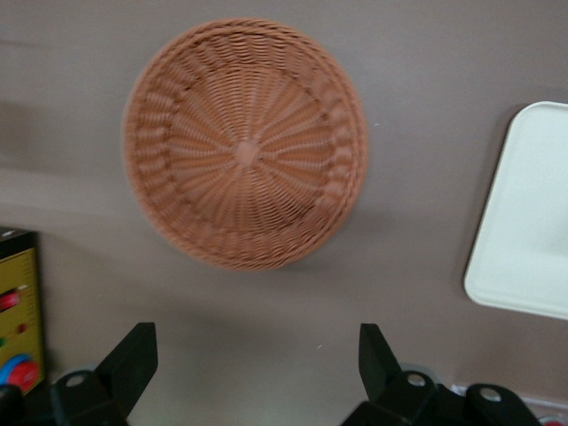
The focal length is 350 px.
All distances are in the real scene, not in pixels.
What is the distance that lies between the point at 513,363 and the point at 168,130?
579 mm

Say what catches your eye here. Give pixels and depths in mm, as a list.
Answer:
- basket (247, 143): 445 mm
- tray (523, 223): 443 mm

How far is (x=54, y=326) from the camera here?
1.816 ft

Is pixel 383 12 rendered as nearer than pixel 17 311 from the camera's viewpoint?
Yes

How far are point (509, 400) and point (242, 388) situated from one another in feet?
1.704

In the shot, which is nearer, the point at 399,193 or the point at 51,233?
the point at 399,193

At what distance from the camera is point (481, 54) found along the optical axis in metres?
0.407

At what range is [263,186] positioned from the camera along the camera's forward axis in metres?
0.453

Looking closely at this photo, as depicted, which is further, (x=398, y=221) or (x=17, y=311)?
(x=17, y=311)

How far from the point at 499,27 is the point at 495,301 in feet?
1.129

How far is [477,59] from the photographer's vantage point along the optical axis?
0.408 meters

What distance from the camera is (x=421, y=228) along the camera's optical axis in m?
0.460

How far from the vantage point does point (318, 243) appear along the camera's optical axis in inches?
16.59

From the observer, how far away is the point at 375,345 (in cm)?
12.5

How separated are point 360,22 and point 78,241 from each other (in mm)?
496

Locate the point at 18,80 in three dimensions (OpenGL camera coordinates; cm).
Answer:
(-36.7, 18.8, -46.9)

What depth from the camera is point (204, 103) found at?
0.440m

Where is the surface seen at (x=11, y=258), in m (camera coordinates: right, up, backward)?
(-0.382, -0.057, -0.477)
